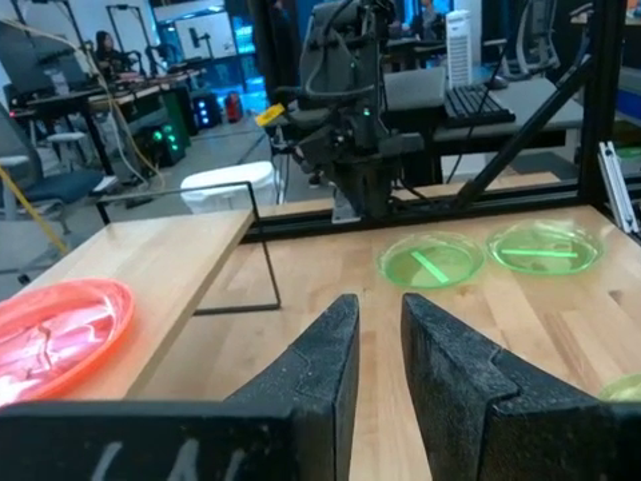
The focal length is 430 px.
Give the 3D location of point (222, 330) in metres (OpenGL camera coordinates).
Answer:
(-0.127, -0.118, -0.571)

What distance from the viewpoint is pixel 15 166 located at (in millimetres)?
2536

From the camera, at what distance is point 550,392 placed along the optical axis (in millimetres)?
58

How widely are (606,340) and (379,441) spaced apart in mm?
262

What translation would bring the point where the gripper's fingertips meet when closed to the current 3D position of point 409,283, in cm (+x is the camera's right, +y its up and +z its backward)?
(10.7, -4.0, -48.3)

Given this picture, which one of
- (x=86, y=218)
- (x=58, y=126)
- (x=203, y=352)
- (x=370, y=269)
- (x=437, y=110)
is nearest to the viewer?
(x=203, y=352)

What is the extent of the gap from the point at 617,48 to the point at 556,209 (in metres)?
0.252

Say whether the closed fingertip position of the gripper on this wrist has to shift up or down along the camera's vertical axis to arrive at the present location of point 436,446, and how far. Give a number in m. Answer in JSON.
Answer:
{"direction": "down", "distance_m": 0.018}

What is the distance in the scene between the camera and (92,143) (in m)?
3.775

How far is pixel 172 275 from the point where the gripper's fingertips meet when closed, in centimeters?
33.8

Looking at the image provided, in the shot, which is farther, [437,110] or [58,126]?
[58,126]

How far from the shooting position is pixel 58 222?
119.18 inches

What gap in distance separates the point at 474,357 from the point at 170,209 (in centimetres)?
346.7

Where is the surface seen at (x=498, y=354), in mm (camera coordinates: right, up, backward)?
(30, -19, -70)

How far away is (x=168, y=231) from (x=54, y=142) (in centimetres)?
308.1

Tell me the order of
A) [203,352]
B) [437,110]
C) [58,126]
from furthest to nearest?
[58,126] → [437,110] → [203,352]

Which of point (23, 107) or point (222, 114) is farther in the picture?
point (222, 114)

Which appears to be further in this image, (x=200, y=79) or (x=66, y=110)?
(x=200, y=79)

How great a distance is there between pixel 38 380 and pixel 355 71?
431mm

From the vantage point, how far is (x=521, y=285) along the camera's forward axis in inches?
21.36

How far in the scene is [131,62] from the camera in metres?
4.690

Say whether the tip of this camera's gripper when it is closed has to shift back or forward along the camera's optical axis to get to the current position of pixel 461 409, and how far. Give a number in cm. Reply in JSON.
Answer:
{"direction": "back", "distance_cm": 4.3}

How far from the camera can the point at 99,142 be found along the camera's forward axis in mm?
3726

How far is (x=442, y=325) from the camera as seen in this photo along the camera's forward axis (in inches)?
3.30

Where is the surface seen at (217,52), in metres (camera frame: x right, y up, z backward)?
(-1.168, 2.130, -4.985)

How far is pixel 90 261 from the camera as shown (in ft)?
1.555

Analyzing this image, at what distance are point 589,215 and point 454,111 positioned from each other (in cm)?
49.9
